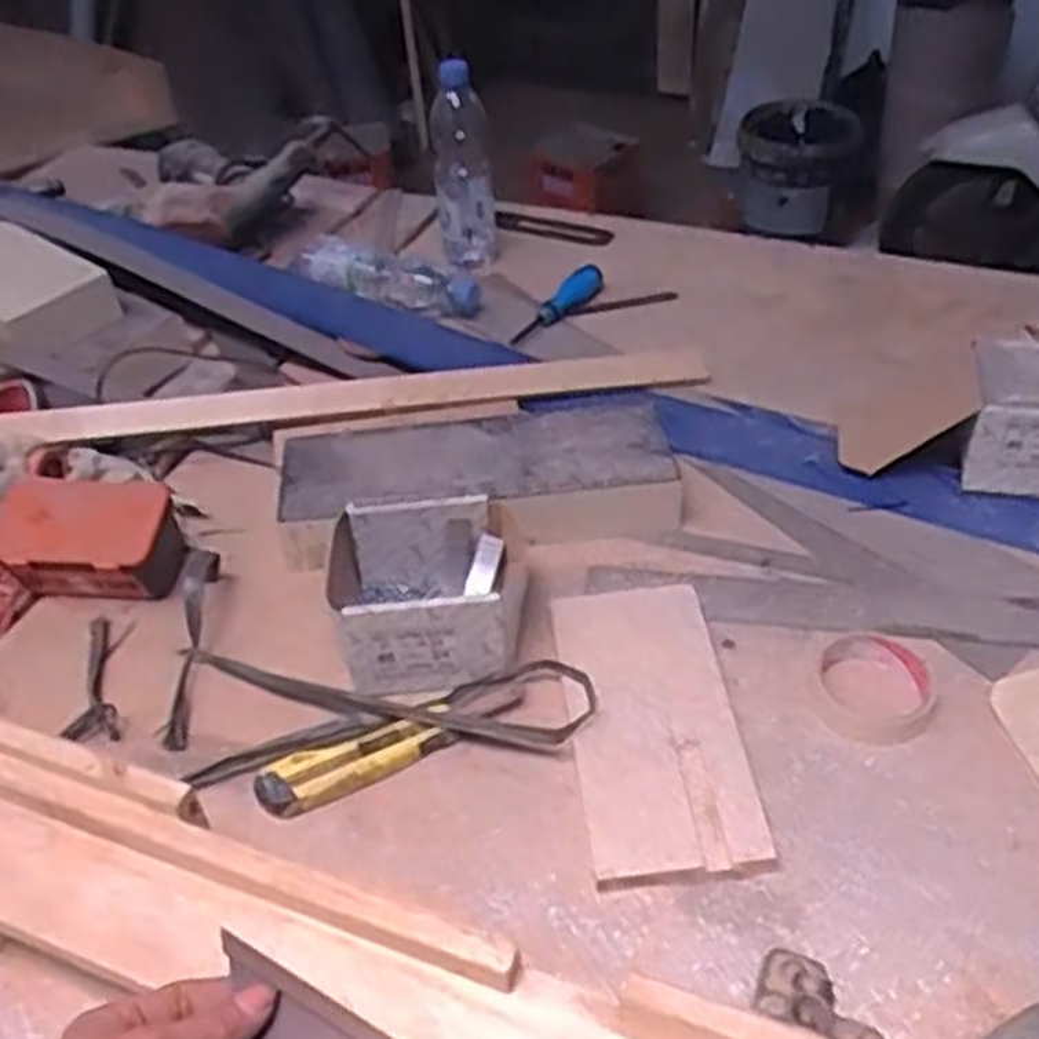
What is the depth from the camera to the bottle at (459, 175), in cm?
126.4
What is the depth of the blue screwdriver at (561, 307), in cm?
122.6
